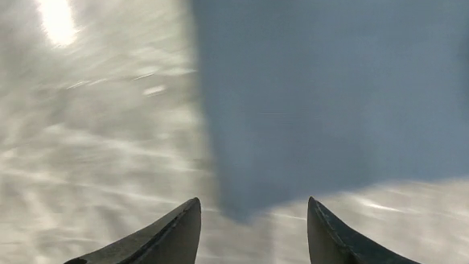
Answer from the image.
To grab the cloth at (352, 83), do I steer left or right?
Right, that's it.
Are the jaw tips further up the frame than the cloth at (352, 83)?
No.
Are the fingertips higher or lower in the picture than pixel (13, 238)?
In the picture, the fingertips appear higher than pixel (13, 238).
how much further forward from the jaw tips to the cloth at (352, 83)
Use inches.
Roughly 3.8 inches.
